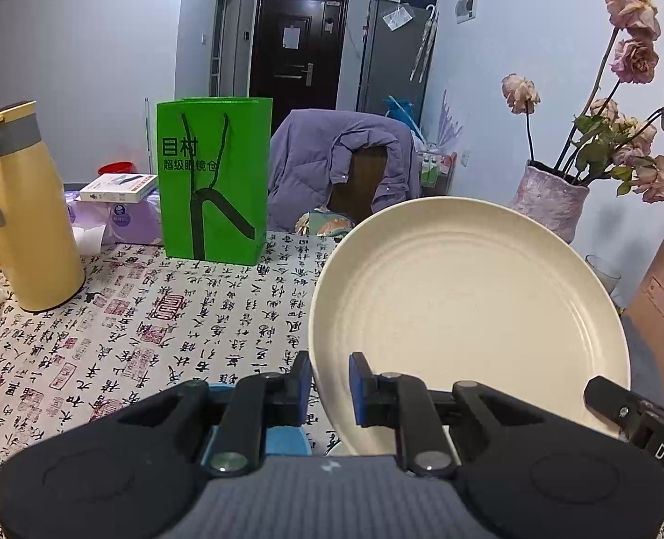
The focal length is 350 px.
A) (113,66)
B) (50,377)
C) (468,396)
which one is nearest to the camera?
(468,396)

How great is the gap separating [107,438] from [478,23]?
231.0 cm

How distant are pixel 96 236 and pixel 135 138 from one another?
252.0cm

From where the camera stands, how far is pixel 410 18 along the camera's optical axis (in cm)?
237.9

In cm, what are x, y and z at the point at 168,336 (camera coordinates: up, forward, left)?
(-9.1, 43.3, 22.2)

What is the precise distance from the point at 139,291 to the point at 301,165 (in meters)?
0.812

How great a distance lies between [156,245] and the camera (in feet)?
2.037

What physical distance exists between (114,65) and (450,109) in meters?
2.685

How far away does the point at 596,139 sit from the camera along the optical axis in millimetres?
407

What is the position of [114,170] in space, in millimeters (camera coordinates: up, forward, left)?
(870, 2527, 1892)

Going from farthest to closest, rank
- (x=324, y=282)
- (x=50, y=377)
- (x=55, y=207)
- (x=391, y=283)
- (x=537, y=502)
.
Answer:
(x=55, y=207)
(x=50, y=377)
(x=391, y=283)
(x=324, y=282)
(x=537, y=502)

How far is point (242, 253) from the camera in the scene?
592 millimetres

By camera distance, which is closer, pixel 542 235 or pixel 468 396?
pixel 468 396

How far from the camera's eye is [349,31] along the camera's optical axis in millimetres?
3916

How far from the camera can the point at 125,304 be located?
473mm

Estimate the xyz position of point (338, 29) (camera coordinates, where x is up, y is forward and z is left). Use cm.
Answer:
(323.6, 390.8, -8.8)

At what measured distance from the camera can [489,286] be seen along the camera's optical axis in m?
0.205

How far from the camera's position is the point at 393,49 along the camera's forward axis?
8.384ft

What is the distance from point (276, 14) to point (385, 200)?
4.231 m

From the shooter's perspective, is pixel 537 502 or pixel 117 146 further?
pixel 117 146

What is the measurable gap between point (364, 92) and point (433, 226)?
9.879 feet

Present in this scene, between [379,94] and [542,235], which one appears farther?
[379,94]

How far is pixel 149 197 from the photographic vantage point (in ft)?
1.888
